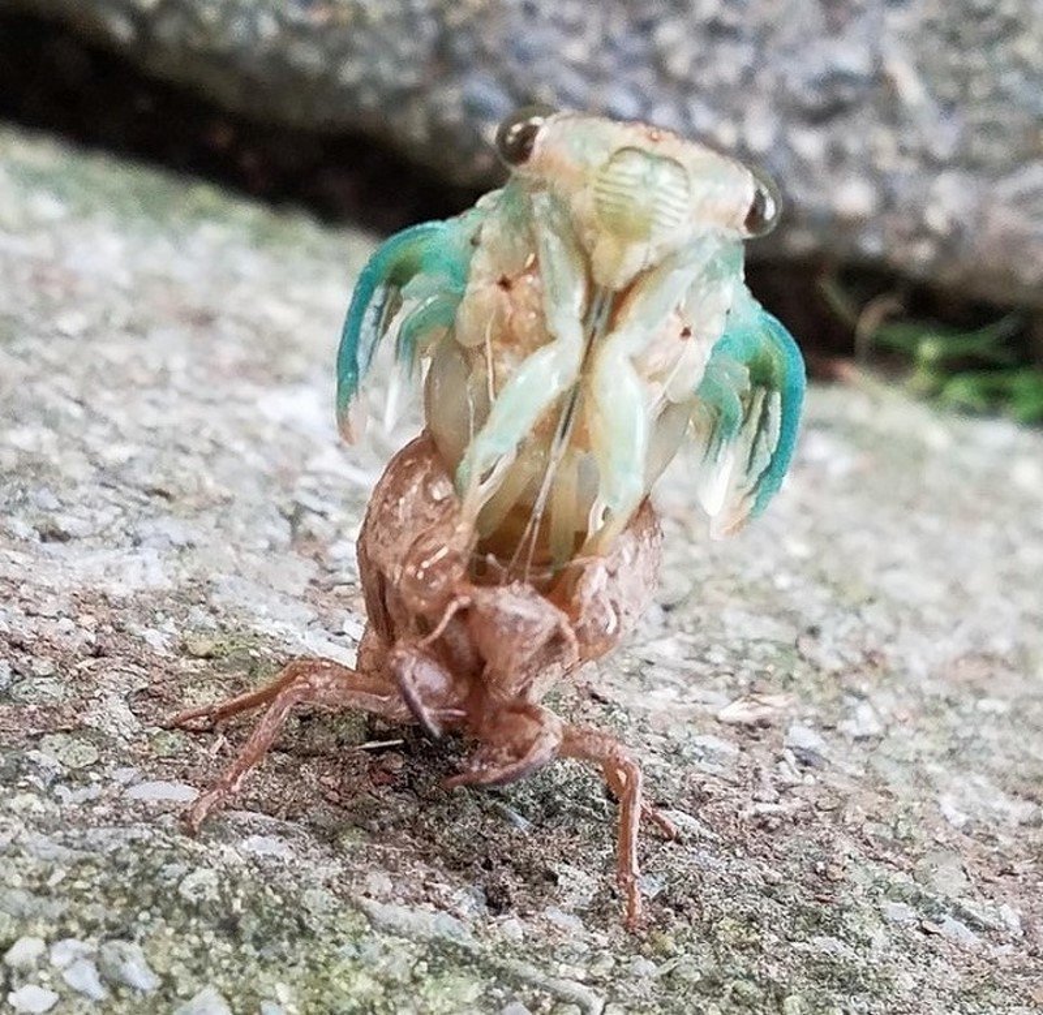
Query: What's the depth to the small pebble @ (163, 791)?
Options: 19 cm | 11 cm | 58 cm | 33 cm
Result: 11 cm
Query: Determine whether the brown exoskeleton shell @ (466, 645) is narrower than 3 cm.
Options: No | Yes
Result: Yes
